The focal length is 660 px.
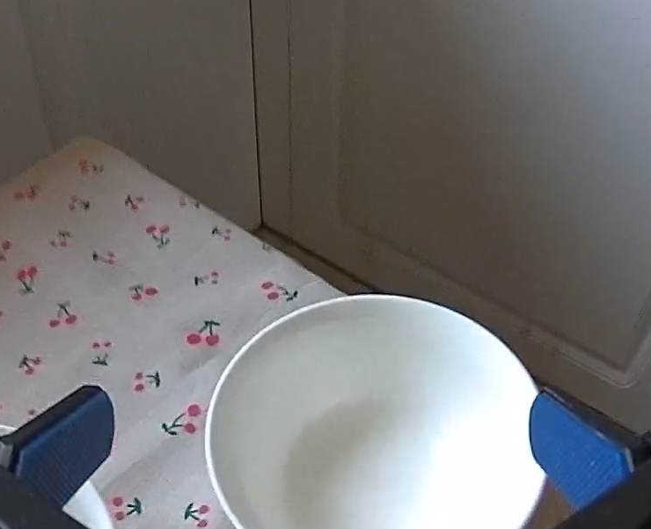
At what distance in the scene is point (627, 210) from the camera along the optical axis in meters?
0.59

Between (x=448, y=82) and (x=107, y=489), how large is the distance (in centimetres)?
52.7

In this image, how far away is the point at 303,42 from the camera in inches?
28.68

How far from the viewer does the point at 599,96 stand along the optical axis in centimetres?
53.7

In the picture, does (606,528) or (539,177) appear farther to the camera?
(539,177)

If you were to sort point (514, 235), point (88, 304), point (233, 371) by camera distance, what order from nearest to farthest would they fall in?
point (233, 371) < point (88, 304) < point (514, 235)

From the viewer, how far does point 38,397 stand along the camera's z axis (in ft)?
0.88

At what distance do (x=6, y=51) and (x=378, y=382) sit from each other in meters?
0.46

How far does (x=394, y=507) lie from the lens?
0.23 meters

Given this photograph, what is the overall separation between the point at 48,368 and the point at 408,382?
0.16 meters

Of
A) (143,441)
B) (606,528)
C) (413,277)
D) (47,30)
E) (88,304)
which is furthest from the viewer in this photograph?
(413,277)

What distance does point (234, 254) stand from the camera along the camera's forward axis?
0.33m

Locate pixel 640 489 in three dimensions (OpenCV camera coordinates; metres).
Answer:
(0.045, 0.033, 0.083)

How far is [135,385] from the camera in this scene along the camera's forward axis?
27.3cm

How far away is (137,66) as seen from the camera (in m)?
0.65

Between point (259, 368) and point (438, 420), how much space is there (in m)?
0.07

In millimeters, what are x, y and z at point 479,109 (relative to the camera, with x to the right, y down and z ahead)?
(155, -154, 632)

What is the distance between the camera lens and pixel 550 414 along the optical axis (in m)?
0.12

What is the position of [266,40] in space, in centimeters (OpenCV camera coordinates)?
(-7.2, -27.1, 76.5)

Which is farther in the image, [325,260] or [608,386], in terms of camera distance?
[325,260]

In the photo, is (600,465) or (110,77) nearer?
(600,465)

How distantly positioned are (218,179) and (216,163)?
1.11 inches

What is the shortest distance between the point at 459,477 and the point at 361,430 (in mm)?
45
